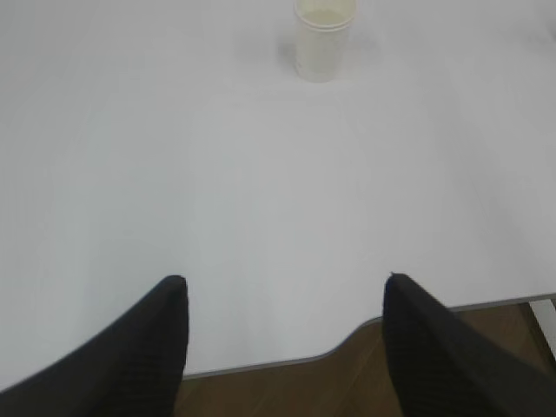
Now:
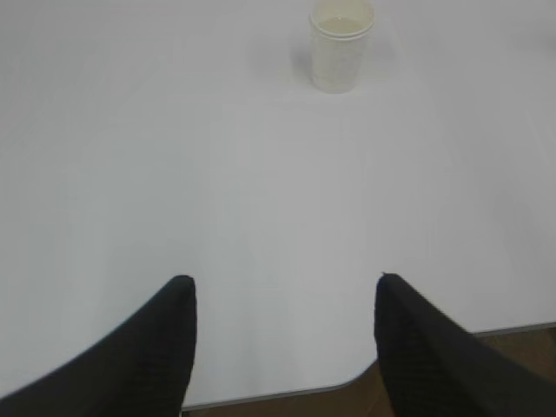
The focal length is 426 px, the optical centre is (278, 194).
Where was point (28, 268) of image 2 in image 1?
[21, 250]
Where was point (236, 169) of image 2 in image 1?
[223, 156]
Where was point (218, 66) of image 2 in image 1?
[205, 55]
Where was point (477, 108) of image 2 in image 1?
[453, 98]
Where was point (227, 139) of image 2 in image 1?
[214, 126]
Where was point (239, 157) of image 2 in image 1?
[226, 144]
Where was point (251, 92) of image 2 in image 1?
[237, 81]
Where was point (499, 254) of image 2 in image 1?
[470, 235]
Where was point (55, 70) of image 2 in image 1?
[43, 57]
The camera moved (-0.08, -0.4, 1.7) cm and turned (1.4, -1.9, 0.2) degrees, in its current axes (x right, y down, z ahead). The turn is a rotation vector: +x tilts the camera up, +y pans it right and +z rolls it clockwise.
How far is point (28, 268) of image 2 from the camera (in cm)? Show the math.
In image 1: (21, 250)
Lens distortion: small
With the camera's turn undone = (21, 250) rotated by (-1.4, 1.9, -0.2) degrees = (39, 260)
Parallax in x = 39 - 28 = 11 px
Pixels from centre = 39 - 278 = -239 px
Depth = (focal length * move right - pixels from centre * move ahead) / parallax = (426 * (-0.08) - (-239) * 1.7) / 11 = (-34.08 - (-406.3)) / 11 = 372.22 / 11 = 33.8 cm
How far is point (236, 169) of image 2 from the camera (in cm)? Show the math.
In image 1: (223, 156)
Lens distortion: small
With the camera's turn undone = (223, 156) rotated by (-1.4, 1.9, -0.2) degrees = (237, 167)
Parallax in y = 167 - 169 = -2 px, too small to triangulate
Depth by eye ~ 38.8 cm
